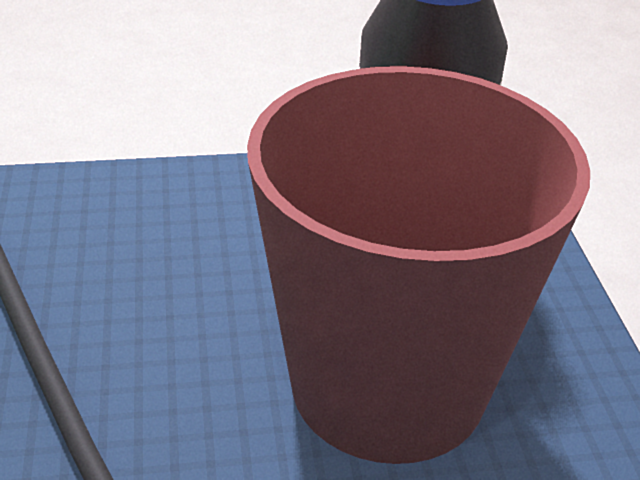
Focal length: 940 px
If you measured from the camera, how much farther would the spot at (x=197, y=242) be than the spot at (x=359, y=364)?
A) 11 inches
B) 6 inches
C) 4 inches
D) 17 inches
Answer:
C
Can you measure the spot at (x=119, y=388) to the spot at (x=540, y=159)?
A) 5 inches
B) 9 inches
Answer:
A
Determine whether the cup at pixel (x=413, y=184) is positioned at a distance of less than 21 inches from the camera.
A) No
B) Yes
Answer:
B
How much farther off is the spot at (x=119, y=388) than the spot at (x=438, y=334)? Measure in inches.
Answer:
2 inches
